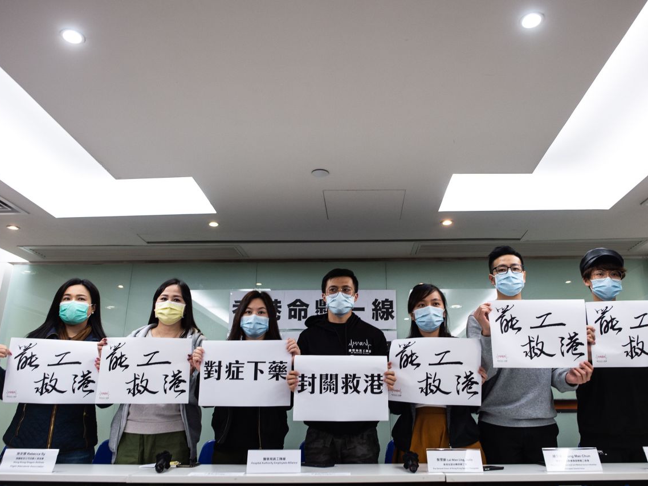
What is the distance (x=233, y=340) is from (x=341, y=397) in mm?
569

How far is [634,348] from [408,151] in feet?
5.07

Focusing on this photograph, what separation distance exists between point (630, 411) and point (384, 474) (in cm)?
119

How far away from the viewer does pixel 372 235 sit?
13.2 feet

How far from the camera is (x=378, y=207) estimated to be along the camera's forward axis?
3496 millimetres

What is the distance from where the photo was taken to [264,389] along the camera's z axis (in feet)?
6.25

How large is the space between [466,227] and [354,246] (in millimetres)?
1046

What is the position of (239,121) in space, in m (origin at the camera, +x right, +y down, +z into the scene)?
(-0.46, -0.66, 2.46)

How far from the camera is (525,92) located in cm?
219

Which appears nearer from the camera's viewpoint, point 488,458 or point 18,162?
point 488,458

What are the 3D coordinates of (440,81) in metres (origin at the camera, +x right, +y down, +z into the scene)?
(0.56, -0.77, 2.13)

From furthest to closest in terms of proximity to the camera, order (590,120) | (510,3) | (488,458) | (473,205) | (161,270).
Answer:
1. (161,270)
2. (473,205)
3. (590,120)
4. (488,458)
5. (510,3)

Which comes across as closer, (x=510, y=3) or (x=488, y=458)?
(x=510, y=3)

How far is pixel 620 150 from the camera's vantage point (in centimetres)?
305

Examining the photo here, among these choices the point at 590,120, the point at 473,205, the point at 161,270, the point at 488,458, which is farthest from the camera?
the point at 161,270

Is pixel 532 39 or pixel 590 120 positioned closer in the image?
pixel 532 39

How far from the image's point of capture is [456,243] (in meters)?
4.15

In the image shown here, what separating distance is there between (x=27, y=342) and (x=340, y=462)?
1.51m

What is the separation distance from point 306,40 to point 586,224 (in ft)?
9.51

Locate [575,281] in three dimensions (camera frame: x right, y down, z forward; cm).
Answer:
(245, 37, 432)

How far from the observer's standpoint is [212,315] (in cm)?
453

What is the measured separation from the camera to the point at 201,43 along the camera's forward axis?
1.92 metres

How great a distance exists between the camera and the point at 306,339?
235 cm
